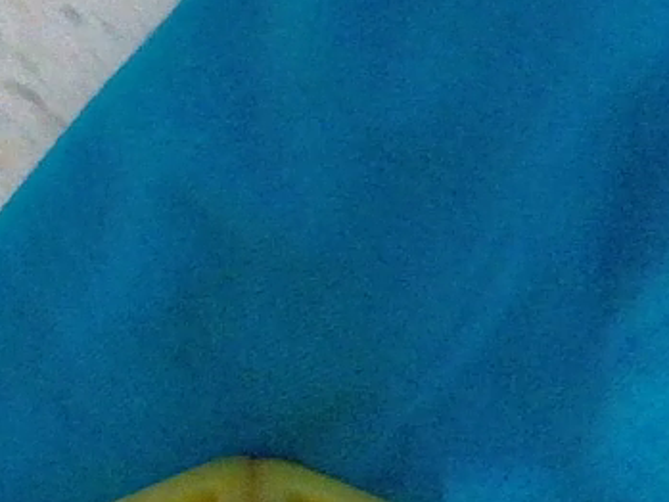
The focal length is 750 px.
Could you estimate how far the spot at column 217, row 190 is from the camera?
7.9 cm.
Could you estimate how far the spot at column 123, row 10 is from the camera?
7.7 cm.
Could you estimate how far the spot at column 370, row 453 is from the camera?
8.9 cm.
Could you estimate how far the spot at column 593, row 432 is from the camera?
8.8 cm.
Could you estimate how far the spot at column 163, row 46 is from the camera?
7.6 cm.
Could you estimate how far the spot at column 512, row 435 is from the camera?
8.8 cm.
